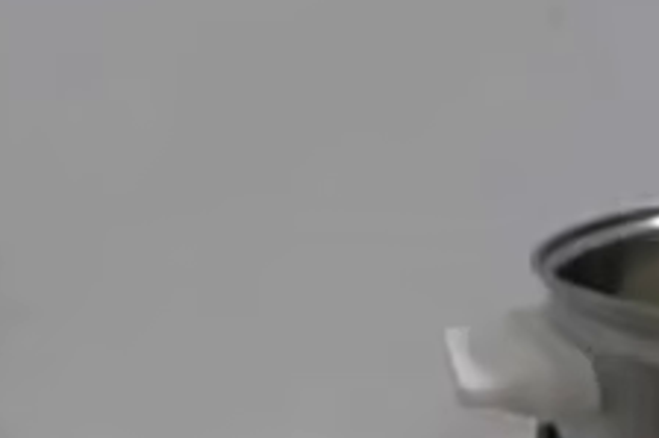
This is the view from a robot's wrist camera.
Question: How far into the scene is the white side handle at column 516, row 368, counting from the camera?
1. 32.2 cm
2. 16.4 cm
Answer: 1

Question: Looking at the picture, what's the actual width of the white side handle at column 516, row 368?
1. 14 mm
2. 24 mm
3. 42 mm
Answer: 3

